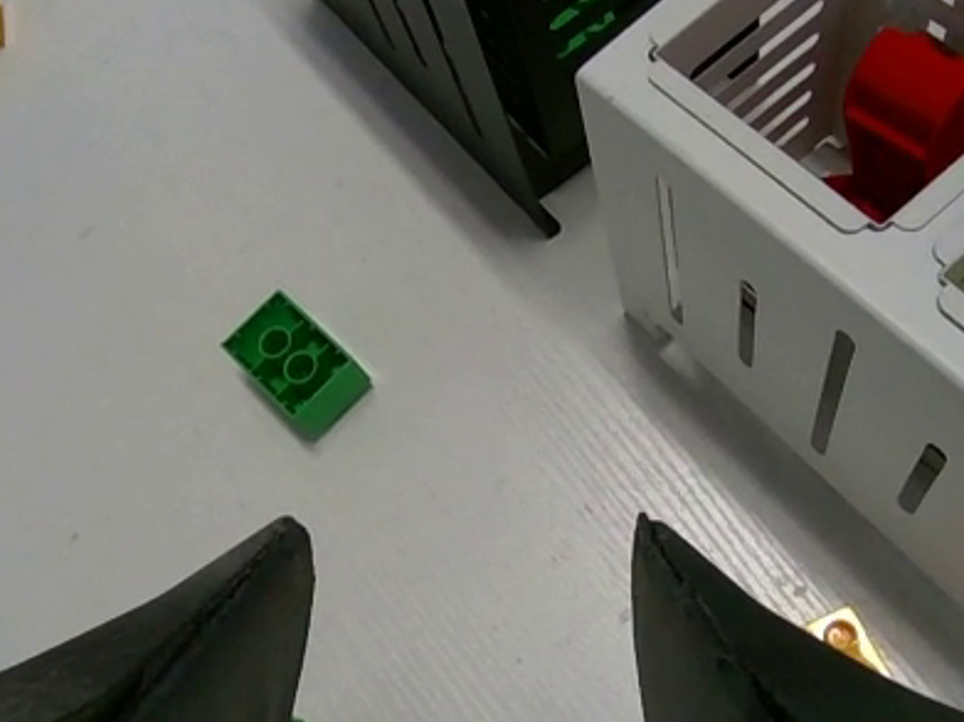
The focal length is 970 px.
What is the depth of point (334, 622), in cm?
34.5
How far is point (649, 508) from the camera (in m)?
0.335
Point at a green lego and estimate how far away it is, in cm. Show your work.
Location: (294, 361)
Edges: (250, 320), (342, 412)
Span in the image = √((342 - 250)² + (412 - 320)²) = 130 px
True span ≈ 5.2 cm
Depth = focal length · true span / span in the image = 970 · 5.2 / 130 = 38.8 cm
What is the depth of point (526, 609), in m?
0.332
